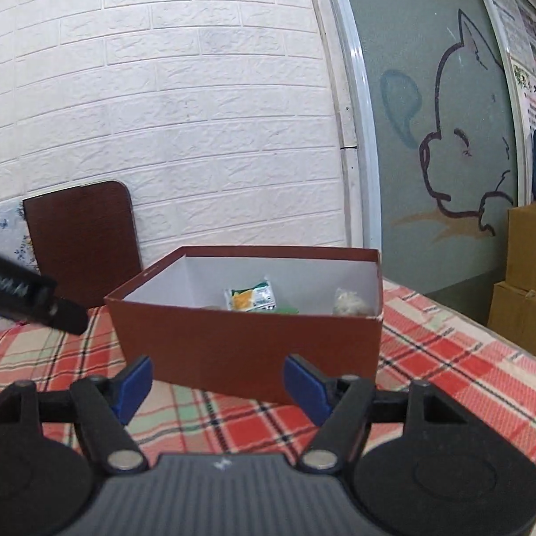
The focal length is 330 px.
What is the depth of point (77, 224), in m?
0.567
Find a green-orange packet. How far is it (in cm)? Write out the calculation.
Pixel: (250, 296)
Edges: (229, 304), (273, 294)
Size in pixels = sqrt((273 - 229)^2 + (304 - 294)^2) = 45 px
Actual size: about 6.0 cm
Distance = focal length * actual size / size in pixels = 330 * 6.0 / 45 = 44.0 cm
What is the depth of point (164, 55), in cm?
53.1
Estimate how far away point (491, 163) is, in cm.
79.6
